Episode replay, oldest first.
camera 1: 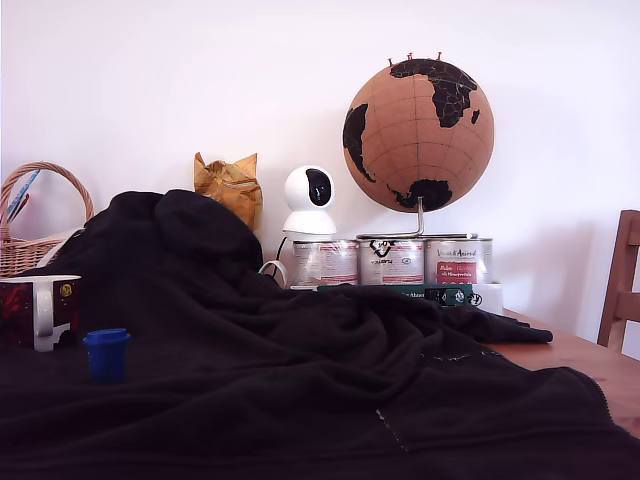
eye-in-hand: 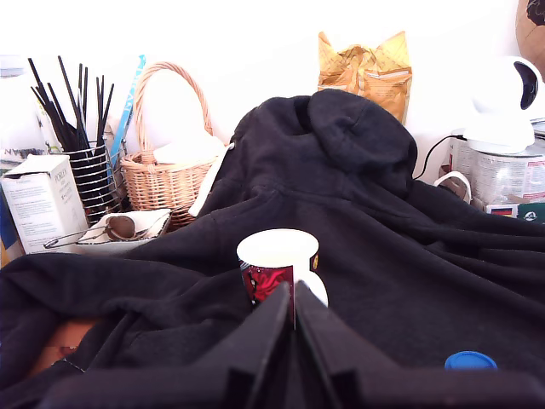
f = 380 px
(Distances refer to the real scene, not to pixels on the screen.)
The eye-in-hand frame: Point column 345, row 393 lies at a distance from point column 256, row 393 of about 0.019 m.
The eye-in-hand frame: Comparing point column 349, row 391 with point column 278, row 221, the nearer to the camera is point column 349, row 391.
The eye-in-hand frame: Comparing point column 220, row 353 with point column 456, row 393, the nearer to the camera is point column 456, row 393.
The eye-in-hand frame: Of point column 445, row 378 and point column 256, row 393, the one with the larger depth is point column 256, row 393.
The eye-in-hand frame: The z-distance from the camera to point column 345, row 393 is 0.066 m.
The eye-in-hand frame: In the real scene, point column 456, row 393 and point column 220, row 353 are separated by 0.049 m, point to point.
